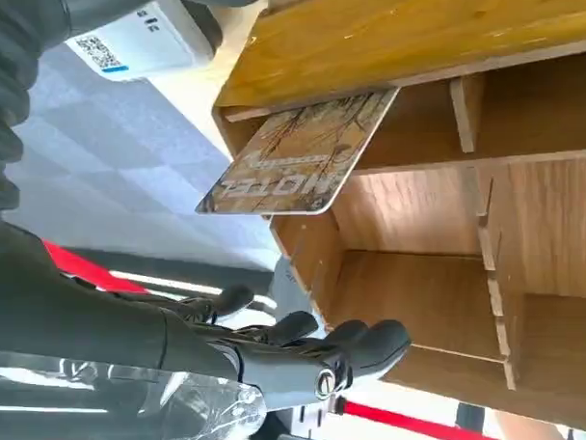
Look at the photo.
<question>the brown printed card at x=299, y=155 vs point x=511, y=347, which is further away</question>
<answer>point x=511, y=347</answer>
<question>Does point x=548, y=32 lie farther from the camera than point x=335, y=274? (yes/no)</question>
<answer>No.</answer>
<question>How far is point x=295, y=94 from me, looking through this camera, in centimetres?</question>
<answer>15.3</answer>
